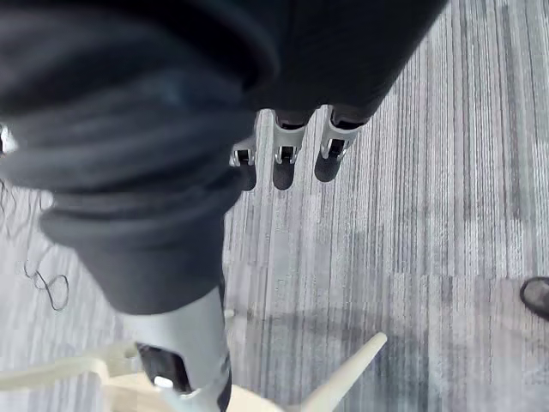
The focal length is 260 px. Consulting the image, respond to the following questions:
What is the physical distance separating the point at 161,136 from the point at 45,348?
1597 mm

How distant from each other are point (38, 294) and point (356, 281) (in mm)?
1540

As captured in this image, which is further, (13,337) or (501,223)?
(13,337)

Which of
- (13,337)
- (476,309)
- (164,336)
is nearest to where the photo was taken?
(164,336)

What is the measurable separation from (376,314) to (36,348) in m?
1.51

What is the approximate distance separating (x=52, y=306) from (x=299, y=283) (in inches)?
48.41

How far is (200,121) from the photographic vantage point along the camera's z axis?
0.05 m

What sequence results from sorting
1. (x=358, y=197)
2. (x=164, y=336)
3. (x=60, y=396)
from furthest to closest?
(x=60, y=396), (x=358, y=197), (x=164, y=336)

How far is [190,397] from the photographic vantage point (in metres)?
0.07

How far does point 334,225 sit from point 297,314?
8.88 inches

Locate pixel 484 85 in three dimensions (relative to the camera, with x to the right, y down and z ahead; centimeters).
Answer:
(43.6, -26.3, 52.1)

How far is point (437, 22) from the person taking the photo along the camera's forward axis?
0.59m

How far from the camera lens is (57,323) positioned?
1.14 m

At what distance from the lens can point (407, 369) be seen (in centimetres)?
48.8

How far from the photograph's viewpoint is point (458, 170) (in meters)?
0.52

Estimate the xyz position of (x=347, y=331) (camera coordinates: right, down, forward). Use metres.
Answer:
(0.168, 0.242, 0.548)

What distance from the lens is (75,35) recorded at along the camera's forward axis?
0.118ft

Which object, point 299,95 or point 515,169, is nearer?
point 299,95

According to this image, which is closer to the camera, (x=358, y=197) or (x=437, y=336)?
(x=437, y=336)

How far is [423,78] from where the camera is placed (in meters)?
0.58

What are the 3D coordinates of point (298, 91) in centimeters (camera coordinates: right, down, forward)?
(0.8, -3.1, 6.5)

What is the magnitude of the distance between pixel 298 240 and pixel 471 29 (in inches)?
23.39
